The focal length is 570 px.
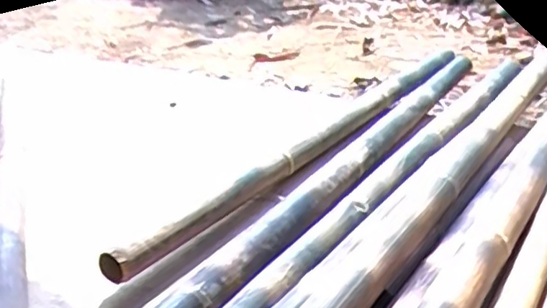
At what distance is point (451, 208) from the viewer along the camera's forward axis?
0.991 m

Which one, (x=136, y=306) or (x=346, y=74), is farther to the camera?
(x=346, y=74)

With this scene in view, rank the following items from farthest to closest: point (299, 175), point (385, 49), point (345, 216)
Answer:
point (385, 49) → point (299, 175) → point (345, 216)

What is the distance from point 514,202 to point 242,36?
216.6 centimetres

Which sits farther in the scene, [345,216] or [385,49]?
[385,49]

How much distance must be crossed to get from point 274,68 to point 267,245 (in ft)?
5.568

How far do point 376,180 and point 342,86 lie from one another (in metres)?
1.285

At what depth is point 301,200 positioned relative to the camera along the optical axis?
39.84 inches

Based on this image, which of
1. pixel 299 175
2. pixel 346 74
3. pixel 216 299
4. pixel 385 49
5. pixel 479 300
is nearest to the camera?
pixel 479 300

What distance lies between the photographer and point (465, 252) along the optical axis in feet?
2.560

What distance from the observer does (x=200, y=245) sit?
97.6 cm

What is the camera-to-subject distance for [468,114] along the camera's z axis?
1420mm

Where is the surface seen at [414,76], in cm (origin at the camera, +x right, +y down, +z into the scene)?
(43.3, -23.7, 175.1)

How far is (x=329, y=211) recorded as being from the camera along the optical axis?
986mm

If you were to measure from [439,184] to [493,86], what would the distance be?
723mm

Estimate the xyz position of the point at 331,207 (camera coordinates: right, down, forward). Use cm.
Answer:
(10.1, 9.4, 100.1)

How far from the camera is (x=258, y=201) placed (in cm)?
115.6

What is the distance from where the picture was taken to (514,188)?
93.2 cm

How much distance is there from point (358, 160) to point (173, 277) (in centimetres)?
46.9

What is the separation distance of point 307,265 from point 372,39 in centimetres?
212.8

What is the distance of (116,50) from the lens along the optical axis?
2618mm

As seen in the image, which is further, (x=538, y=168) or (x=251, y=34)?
(x=251, y=34)

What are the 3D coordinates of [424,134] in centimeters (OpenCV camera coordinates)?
(33.3, -4.2, 126.4)
